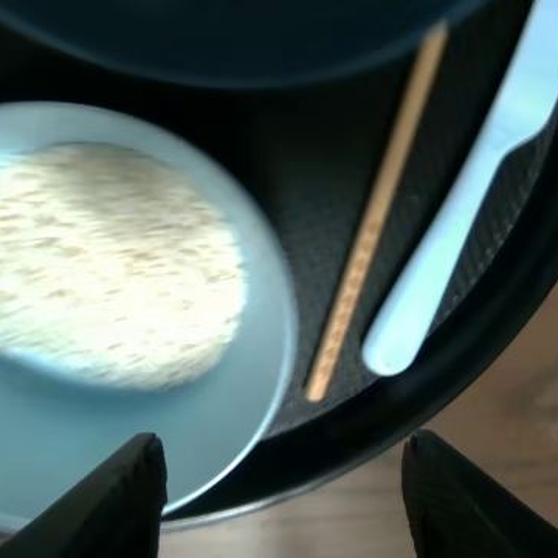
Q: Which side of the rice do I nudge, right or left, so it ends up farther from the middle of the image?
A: Right
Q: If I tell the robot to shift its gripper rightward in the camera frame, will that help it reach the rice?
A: No
